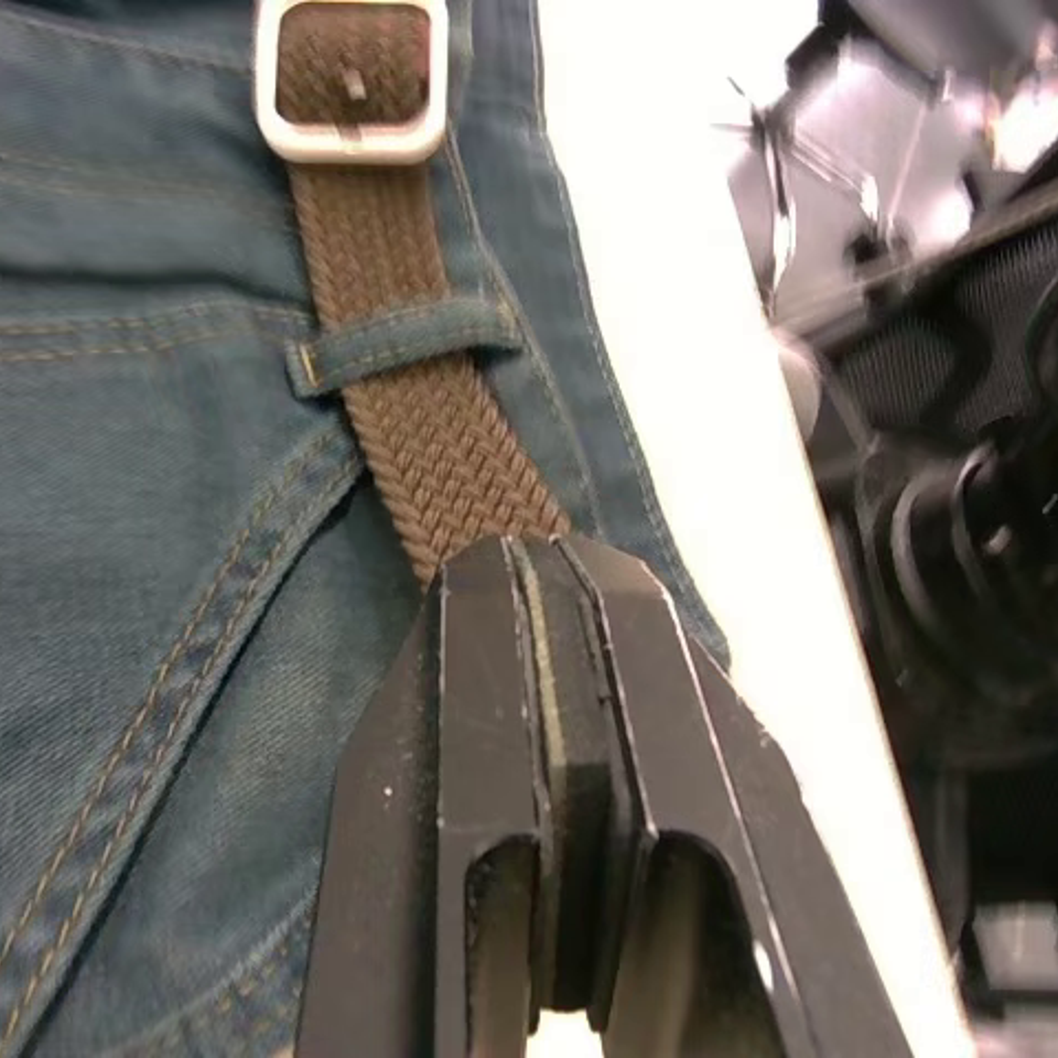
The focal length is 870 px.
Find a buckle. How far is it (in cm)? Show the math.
Pixel: (342, 144)
Edge pixels: (256, 82), (446, 82)
Size in pixels = 446 - 256 = 190 px
Physical size: about 4.0 cm
Distance from the camera = focal length * physical size / size in pixels = 870 * 4.0 / 190 = 18.3 cm
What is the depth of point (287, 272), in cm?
18.3
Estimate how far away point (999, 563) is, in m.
0.245
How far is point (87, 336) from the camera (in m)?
0.169
